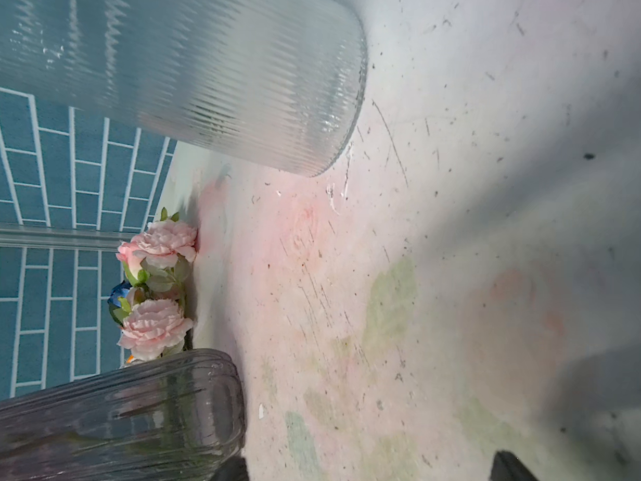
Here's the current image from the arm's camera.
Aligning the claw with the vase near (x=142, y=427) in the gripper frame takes 6.7 inches to the left and 5.5 inches down.
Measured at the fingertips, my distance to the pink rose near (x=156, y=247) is 16.0 inches.
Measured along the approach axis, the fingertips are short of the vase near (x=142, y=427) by 5.1 inches.
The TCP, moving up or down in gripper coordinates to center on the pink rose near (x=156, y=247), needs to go 3.1 inches down.
